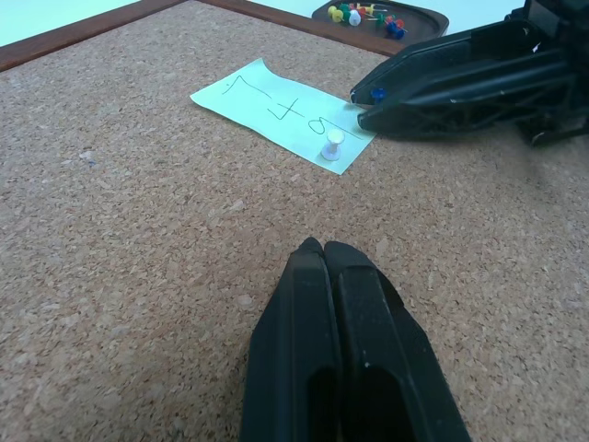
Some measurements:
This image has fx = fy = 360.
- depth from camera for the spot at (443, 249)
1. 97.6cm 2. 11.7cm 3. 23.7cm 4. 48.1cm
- 2.
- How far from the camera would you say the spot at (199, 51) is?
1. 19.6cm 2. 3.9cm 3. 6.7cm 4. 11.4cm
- 1.
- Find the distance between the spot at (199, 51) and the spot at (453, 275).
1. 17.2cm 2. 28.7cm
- 1.
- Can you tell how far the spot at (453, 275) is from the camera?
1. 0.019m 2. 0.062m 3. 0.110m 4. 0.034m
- 3.
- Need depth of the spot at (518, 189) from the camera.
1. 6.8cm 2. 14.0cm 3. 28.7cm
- 2.
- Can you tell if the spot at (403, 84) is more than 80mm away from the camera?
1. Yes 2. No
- 1.
